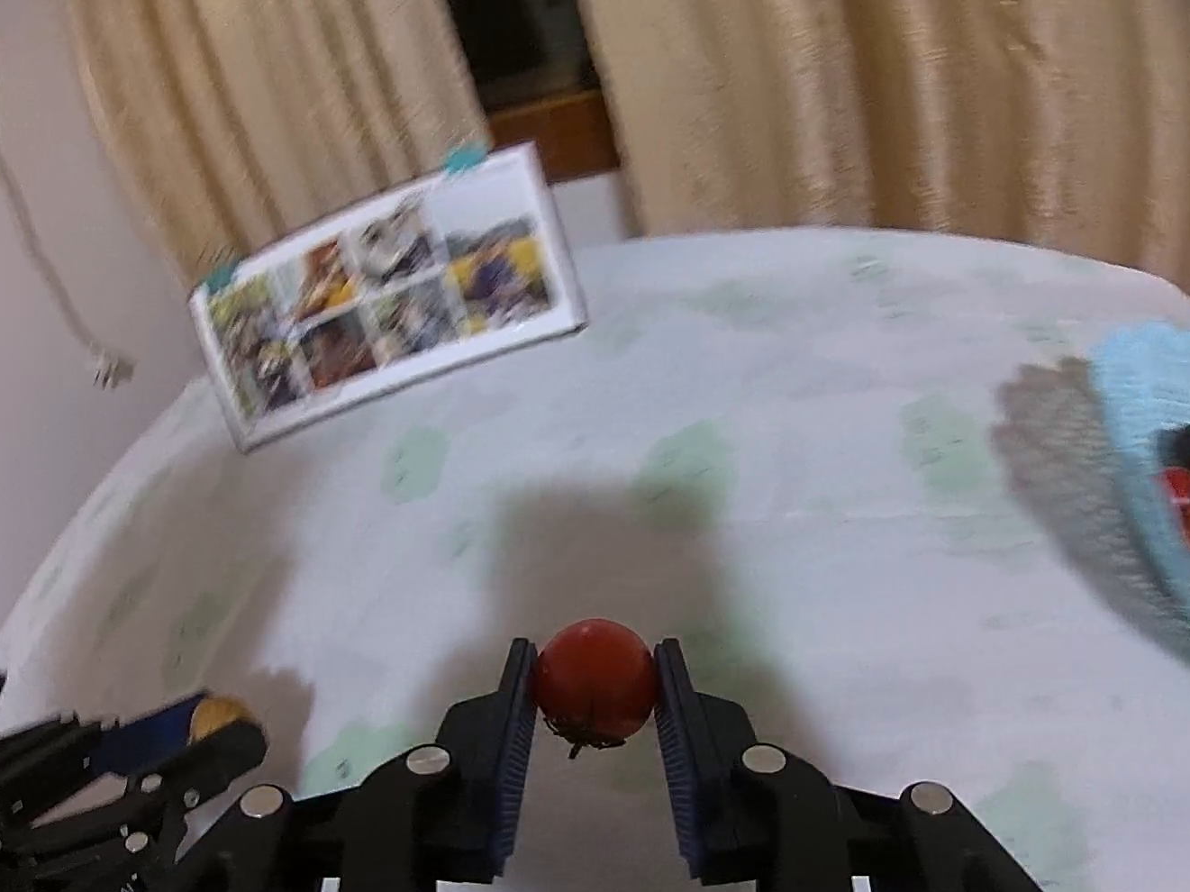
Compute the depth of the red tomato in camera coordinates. Around 11.0 cm.
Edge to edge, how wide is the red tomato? Around 2.7 cm.
